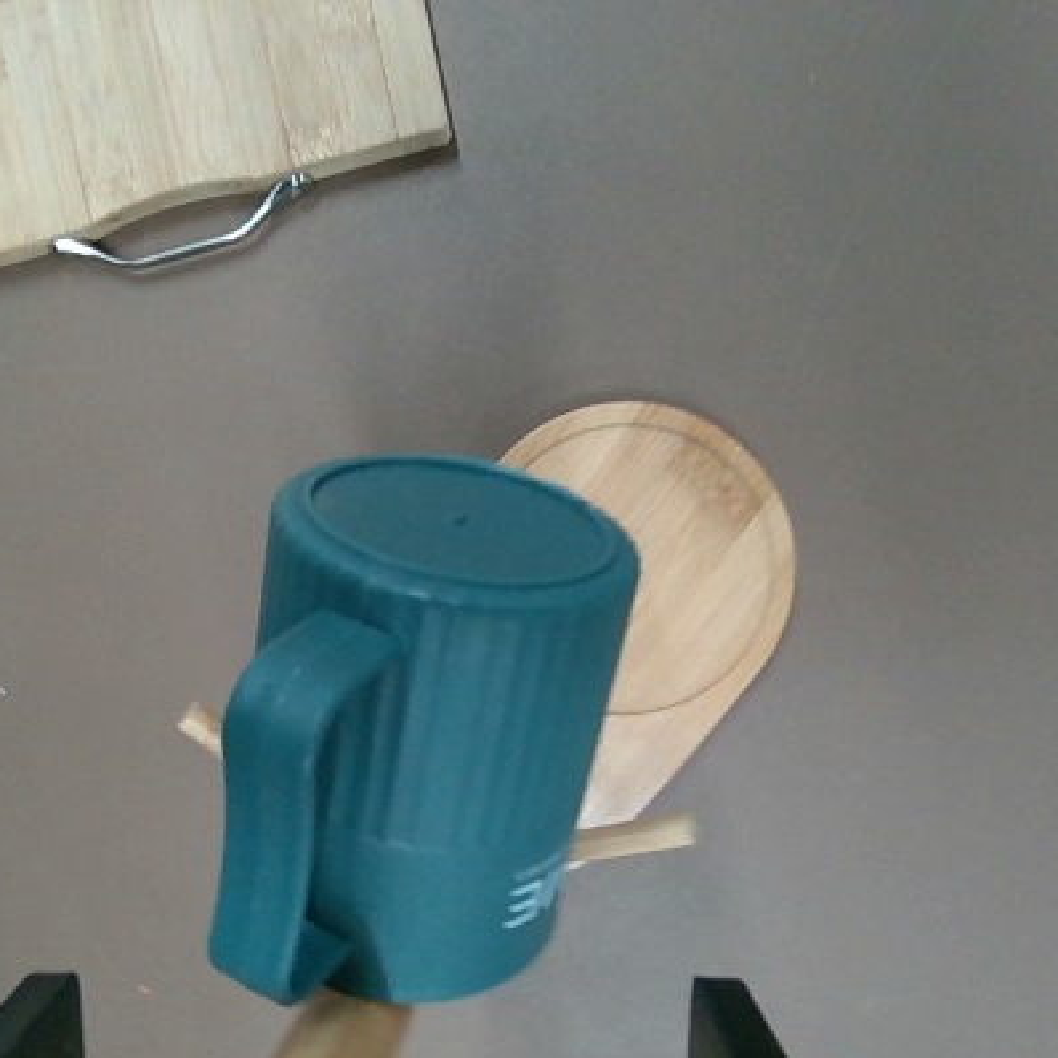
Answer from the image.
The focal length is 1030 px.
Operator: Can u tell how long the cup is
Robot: About 121 millimeters.
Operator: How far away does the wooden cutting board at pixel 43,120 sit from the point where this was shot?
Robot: Looks like 430 millimeters.
